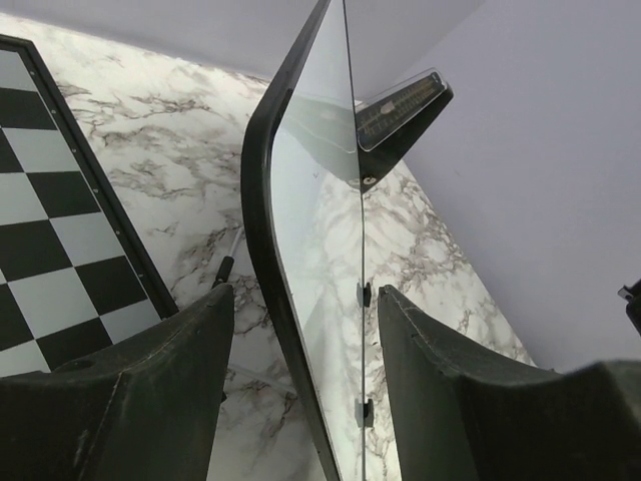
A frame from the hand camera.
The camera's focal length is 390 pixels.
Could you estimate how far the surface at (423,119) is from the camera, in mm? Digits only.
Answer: 546
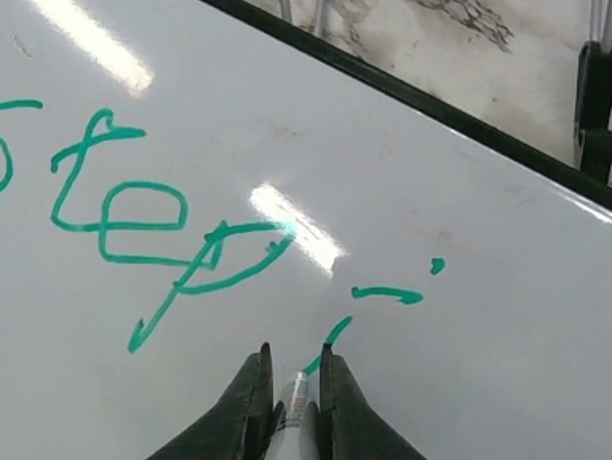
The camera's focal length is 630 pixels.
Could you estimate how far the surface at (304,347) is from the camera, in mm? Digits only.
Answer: 194
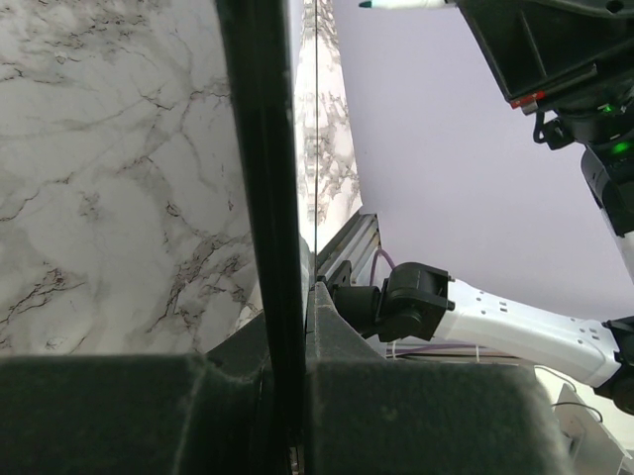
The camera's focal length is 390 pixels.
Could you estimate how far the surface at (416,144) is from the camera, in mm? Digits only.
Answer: 697
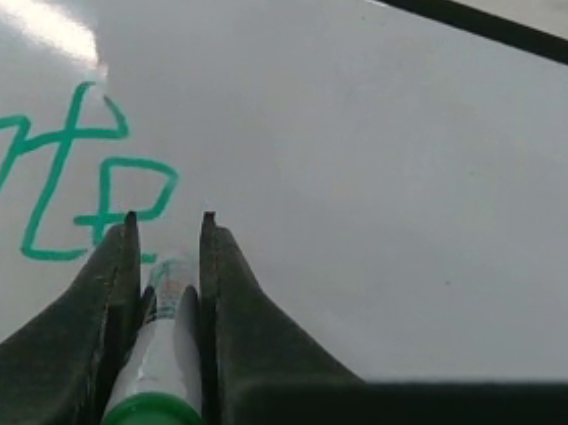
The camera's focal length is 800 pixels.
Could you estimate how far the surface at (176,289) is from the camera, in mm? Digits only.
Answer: 130
